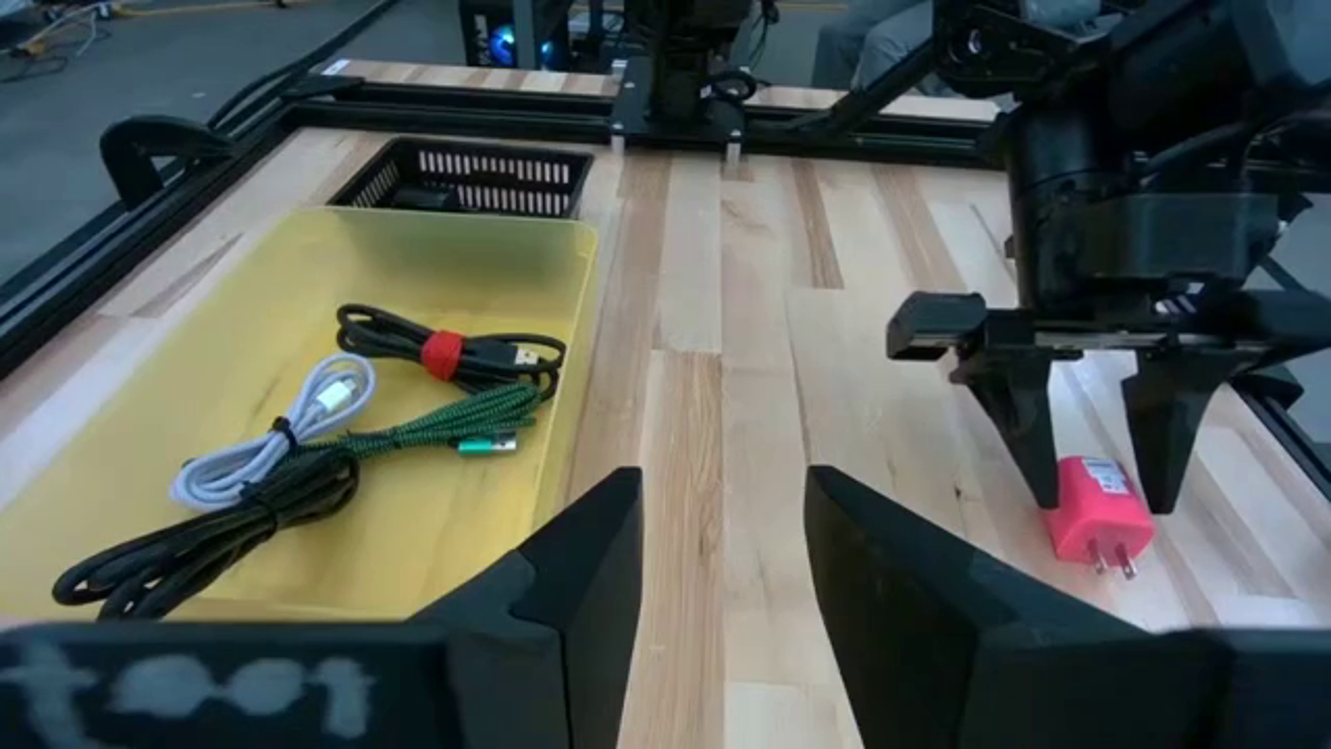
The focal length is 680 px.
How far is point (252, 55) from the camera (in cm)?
325.8
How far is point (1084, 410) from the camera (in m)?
0.394
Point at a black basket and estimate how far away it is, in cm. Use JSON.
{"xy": [427, 175], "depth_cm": 49.5}
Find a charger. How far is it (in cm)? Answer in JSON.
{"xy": [1097, 523], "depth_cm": 29.8}
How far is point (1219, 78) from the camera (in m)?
0.259
